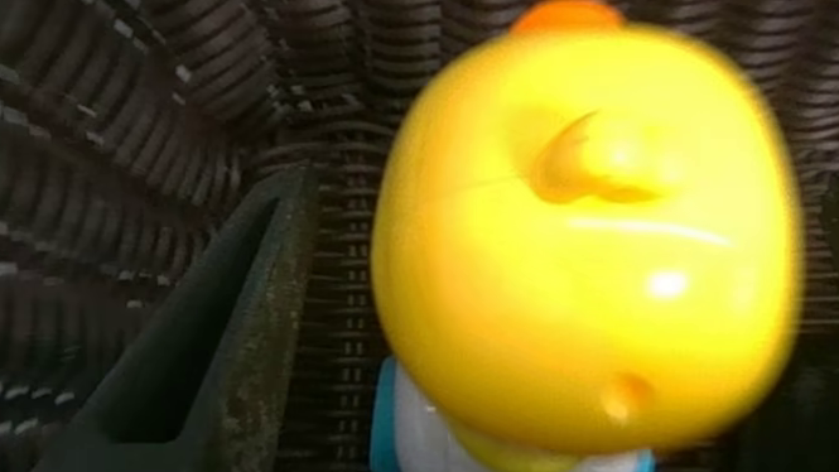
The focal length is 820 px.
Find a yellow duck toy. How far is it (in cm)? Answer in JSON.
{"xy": [589, 240], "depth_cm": 7.4}
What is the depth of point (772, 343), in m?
0.084
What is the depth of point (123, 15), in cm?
14.4
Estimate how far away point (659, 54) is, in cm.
8.5
